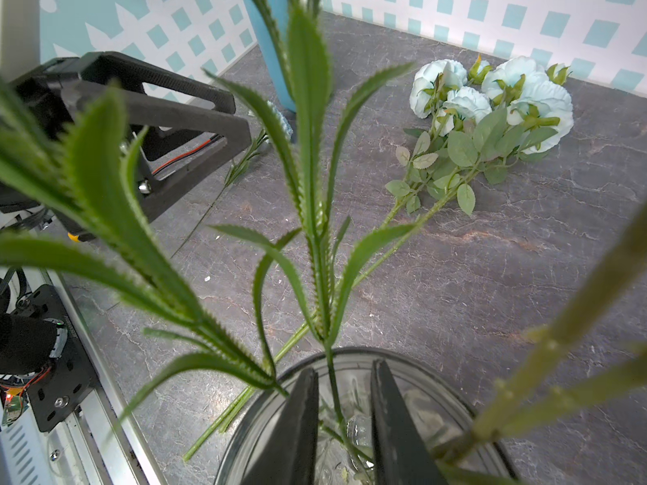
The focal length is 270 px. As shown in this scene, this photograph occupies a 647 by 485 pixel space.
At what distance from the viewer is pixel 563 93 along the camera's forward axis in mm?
296

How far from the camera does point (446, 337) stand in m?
0.287

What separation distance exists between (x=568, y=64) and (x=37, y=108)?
0.638 metres

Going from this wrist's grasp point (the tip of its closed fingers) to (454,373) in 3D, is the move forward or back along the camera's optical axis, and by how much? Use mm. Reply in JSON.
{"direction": "forward", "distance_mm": 176}

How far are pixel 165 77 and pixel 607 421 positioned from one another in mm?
443

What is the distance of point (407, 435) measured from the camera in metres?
0.064

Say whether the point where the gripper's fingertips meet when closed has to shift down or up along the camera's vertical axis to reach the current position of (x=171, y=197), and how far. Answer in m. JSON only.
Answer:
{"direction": "up", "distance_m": 0.072}

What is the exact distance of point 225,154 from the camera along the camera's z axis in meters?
0.167

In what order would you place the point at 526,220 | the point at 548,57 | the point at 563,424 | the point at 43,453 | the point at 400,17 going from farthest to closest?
the point at 400,17
the point at 548,57
the point at 43,453
the point at 526,220
the point at 563,424

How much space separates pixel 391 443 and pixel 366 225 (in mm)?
313

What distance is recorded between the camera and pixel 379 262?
1.102ft

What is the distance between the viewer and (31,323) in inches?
14.06

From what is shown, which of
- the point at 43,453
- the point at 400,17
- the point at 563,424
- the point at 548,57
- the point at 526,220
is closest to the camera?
the point at 563,424

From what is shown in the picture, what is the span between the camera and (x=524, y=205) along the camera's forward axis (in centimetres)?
32.5

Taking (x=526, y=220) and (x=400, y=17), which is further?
(x=400, y=17)

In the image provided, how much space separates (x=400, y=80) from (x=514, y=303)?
386 mm

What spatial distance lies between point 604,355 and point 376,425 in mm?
309

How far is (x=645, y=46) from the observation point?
0.340 meters

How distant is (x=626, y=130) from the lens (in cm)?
33.4

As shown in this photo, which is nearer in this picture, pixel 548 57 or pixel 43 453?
pixel 43 453

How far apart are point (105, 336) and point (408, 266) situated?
41.2 centimetres

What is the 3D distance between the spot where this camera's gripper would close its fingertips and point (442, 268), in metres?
0.262

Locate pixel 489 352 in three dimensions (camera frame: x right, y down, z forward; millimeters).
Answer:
(171, 105, 272)

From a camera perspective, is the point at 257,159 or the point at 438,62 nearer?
the point at 438,62

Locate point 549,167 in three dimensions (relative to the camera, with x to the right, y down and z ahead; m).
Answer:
(0.299, -0.093, 0.338)

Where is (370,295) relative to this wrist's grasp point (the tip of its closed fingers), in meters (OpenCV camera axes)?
(0.050, 0.011, 0.229)

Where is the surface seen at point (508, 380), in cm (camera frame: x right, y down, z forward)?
(18.0, 12.5, 25.7)
